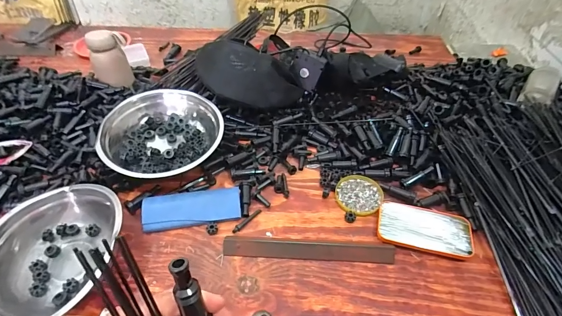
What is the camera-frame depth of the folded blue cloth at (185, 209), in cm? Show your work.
Opposite edges: (141, 216), (240, 203)
True size across the view ≈ 17.2 cm
Size in pixels = √((240 − 141)² + (216 − 203)²) = 100 px
Focal length ≈ 320 px
Distance from the camera = focal length × true size ÷ size in pixels = 320 × 17.2 ÷ 100 = 55.0 cm
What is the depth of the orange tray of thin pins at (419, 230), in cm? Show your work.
Opposite edges: (378, 220), (473, 240)
True size across the view ≈ 15.9 cm
Size in pixels = √((473 − 378)² + (240 − 220)²) = 97 px
Distance from the camera = focal length × true size ÷ size in pixels = 320 × 15.9 ÷ 97 = 52.5 cm
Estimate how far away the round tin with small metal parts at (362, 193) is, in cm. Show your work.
Opposite edges: (335, 195), (384, 195)
True size across the view ≈ 8.9 cm
Size in pixels = 384 − 335 = 49 px
Distance from the camera = focal length × true size ÷ size in pixels = 320 × 8.9 ÷ 49 = 58.1 cm
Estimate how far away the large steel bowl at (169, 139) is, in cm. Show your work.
Opposite edges: (96, 135), (223, 135)
True size across the view ≈ 24.5 cm
Size in pixels = 223 − 96 = 127 px
Distance from the camera = focal length × true size ÷ size in pixels = 320 × 24.5 ÷ 127 = 61.7 cm
